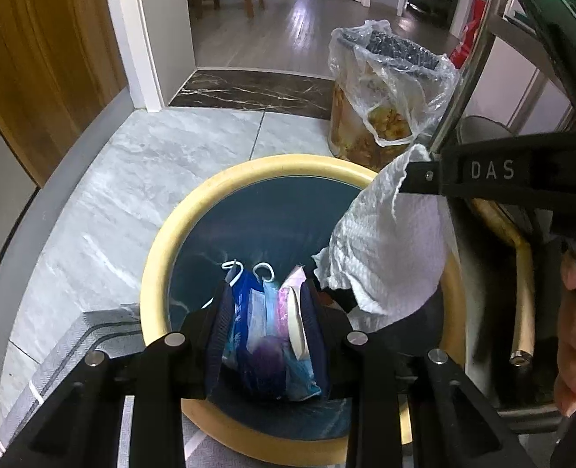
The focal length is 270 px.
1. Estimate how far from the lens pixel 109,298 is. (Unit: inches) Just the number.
16.3
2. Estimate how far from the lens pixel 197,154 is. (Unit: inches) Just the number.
24.2
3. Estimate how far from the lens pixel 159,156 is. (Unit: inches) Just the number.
23.8
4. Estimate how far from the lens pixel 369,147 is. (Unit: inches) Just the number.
21.6
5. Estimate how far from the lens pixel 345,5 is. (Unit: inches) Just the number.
78.4
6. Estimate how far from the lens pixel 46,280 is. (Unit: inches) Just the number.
15.8
